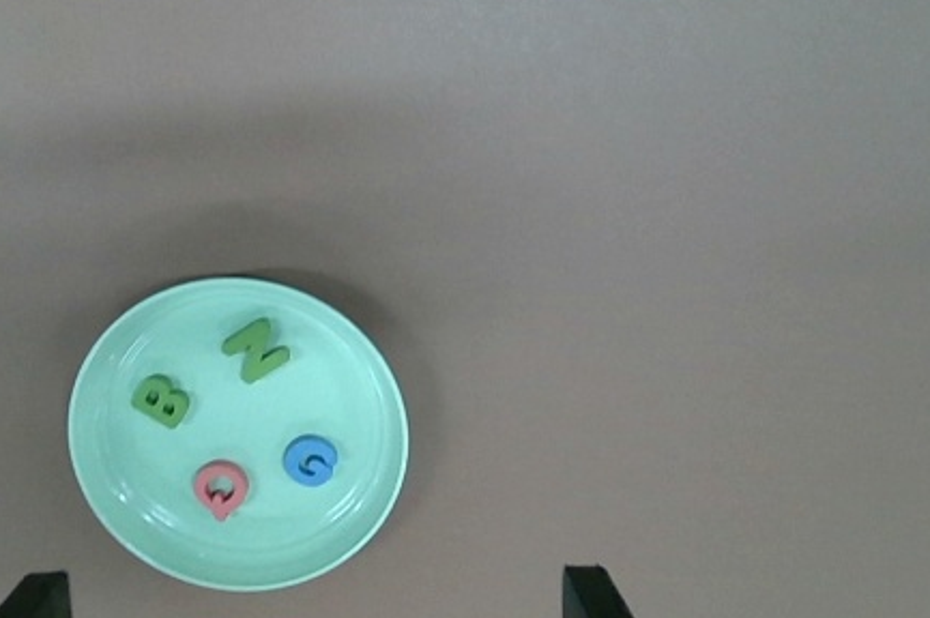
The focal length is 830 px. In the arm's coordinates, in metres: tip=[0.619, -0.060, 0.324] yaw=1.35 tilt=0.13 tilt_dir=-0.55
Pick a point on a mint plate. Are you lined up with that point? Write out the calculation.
Mint plate: pixel (121, 473)
Going straight down, the gripper lands at: (371, 250)
Offset right in the picture ≈ -0.153 m
Offset up in the picture ≈ -0.135 m
Picture right, in the arm's axes = (cos(yaw), sin(yaw)) = (cos(1.35), sin(1.35)) = (0.219, 0.976)
Picture up, in the arm's axes = (-sin(yaw), cos(yaw)) = (-0.976, 0.219)
Move = offset right · picture right + offset up · picture up = -0.153 · (0.219, 0.976) + (-0.135) · (-0.976, 0.219) = (0.098, -0.179) m
New position = tip + move = (0.619, -0.060) + (0.098, -0.179) = (0.717, -0.239) m
Distance to move = √(0.098² + (-0.179)²) = 0.204 m
Lined up (within 0.02 m)? 0.204 ≥ 0.02, so no
